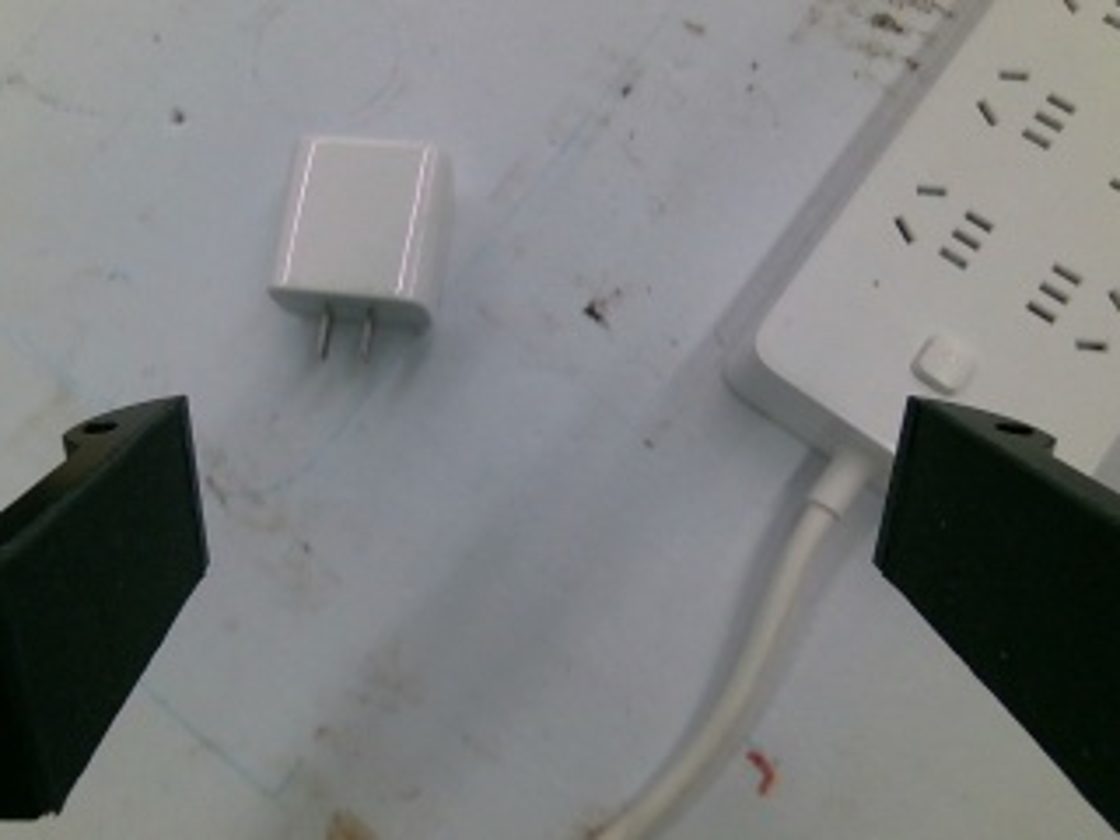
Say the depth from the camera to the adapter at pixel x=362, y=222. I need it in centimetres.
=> 21.4 cm.
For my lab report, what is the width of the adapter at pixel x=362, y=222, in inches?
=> Somewhere near 1.8 in.
